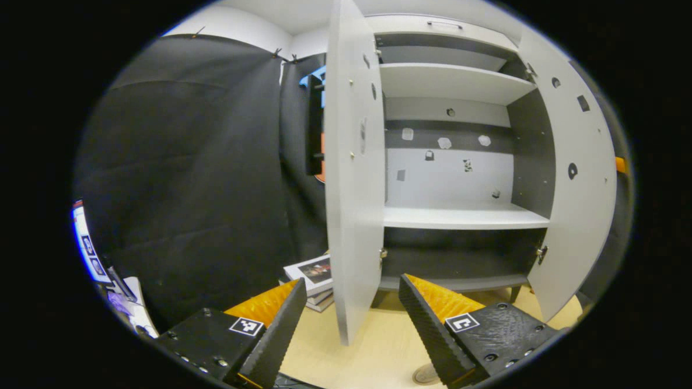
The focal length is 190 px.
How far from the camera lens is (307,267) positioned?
0.561m

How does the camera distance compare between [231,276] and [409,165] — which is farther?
[231,276]

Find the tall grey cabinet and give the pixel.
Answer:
(458, 160)

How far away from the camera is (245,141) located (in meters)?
0.744

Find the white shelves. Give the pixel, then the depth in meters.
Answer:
[465, 217], 0.375 meters

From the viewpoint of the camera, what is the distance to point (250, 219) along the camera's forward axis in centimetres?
78.7

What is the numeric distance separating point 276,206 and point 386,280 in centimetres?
67.9

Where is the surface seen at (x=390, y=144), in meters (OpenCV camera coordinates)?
(0.152, -0.197, 0.607)

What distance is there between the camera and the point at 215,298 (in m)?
0.603

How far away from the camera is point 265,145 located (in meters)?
0.830

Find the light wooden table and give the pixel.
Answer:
[378, 352]

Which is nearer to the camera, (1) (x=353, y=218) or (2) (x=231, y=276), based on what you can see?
(1) (x=353, y=218)

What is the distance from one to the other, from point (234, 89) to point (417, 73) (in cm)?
79.7

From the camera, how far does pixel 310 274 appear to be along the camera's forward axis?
52.3cm

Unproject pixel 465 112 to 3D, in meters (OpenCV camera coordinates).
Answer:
(0.416, -0.335, 0.499)

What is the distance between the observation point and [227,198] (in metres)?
0.704

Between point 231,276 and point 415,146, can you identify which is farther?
point 231,276

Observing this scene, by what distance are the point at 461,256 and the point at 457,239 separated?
87mm

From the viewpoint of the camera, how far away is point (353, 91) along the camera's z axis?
185 millimetres

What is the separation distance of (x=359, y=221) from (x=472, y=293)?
0.537 metres

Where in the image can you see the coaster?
[426, 375]
